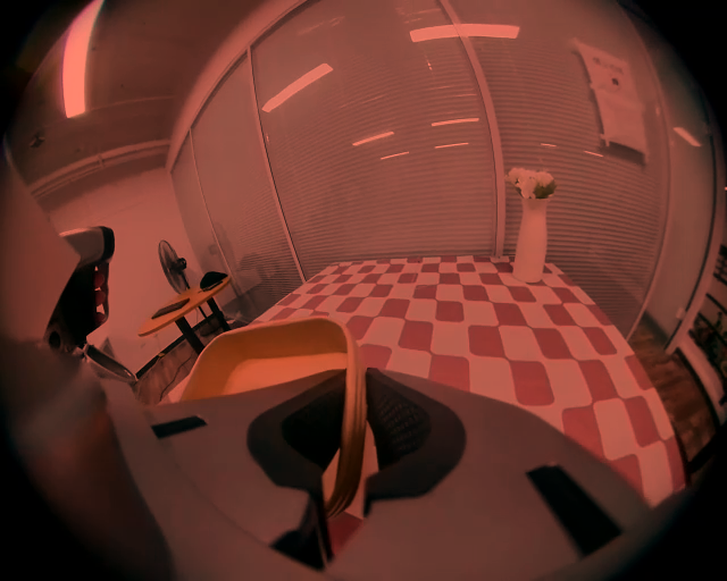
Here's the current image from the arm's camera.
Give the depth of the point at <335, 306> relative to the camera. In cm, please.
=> 50.2cm
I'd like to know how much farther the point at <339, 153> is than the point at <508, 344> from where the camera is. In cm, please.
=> 39.5cm
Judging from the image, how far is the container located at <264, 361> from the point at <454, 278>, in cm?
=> 53.7cm
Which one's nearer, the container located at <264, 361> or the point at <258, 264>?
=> the container located at <264, 361>
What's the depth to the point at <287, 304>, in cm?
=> 57.7cm
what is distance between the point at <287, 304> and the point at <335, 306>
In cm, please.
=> 20.2cm
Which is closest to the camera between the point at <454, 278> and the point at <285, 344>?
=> the point at <285, 344>
